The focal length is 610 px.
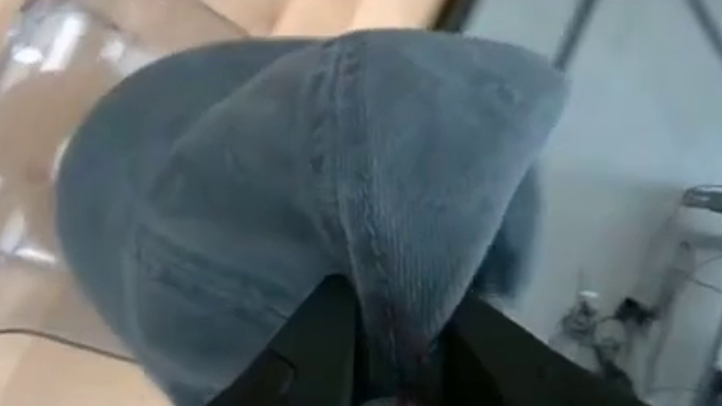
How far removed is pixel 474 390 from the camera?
0.074 meters

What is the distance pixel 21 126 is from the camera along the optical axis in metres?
0.308

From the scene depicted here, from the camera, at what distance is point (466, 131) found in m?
0.105

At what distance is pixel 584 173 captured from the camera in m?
2.138

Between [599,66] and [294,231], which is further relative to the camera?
[599,66]

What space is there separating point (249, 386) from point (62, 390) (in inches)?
13.12

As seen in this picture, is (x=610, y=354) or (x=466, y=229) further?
(x=610, y=354)

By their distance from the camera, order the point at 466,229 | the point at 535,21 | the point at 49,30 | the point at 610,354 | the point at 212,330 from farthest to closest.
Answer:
the point at 610,354, the point at 535,21, the point at 49,30, the point at 212,330, the point at 466,229

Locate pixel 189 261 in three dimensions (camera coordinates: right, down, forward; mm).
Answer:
(-36, 12, 125)

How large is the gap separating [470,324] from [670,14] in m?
2.637

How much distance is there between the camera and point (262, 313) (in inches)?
4.51

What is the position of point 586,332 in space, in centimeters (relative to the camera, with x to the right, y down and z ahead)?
(83.4, 48.0, 227.3)

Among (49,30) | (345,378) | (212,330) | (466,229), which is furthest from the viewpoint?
(49,30)

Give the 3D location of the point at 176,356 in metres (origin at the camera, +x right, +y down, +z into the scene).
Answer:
(-0.039, 0.032, 0.124)

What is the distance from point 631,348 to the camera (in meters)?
2.484

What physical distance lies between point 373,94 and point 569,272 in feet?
7.194

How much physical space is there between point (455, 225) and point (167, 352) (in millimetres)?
69

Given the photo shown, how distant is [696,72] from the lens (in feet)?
8.282

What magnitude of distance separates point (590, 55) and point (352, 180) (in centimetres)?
216.3

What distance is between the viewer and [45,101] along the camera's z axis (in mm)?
314

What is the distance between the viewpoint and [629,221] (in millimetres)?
2362

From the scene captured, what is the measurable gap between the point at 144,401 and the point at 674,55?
2536mm
